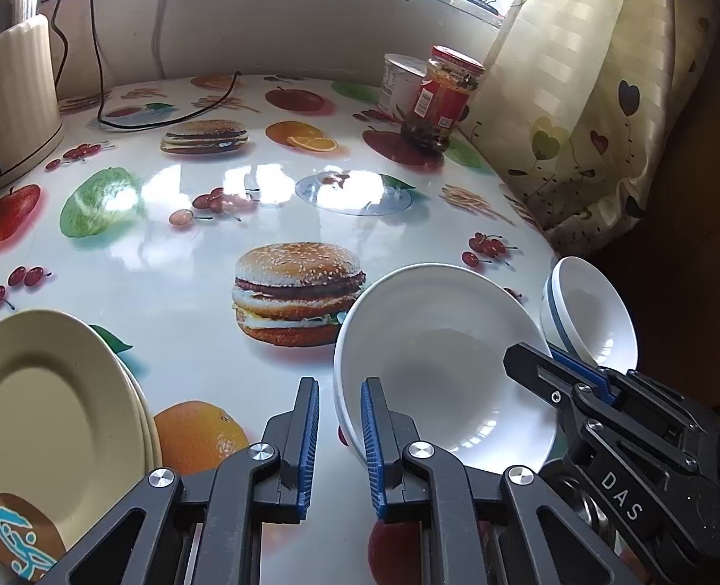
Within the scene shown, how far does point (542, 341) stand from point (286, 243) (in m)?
0.18

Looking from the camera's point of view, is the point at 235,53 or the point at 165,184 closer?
the point at 165,184

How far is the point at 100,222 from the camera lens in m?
0.19

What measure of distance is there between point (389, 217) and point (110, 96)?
1.471 ft

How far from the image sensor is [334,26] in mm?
396

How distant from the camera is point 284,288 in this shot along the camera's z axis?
0.21 m

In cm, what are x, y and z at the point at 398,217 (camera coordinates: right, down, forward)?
(3.5, -6.7, 28.6)

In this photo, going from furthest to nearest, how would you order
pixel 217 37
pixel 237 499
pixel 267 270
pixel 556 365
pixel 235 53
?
pixel 235 53 → pixel 217 37 → pixel 267 270 → pixel 556 365 → pixel 237 499

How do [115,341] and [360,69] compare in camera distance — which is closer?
[115,341]

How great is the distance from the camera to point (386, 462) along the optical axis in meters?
0.07

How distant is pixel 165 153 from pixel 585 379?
1.194 feet

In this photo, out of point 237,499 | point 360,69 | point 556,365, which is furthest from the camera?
point 360,69

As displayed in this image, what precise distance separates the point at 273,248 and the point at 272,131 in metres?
0.18

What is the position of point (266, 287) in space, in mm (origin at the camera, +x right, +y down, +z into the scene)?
(-61, -3, 206)

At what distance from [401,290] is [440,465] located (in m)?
0.09

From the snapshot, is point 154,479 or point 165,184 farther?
point 165,184

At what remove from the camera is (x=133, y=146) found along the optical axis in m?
0.25

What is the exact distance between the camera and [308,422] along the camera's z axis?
0.09m

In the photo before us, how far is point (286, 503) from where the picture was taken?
6.3 cm

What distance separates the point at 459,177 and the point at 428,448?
14.06 inches

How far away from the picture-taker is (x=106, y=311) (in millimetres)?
160

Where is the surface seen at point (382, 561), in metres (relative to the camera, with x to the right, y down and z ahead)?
(0.015, 0.142, 0.130)

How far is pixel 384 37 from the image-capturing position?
43.1 centimetres
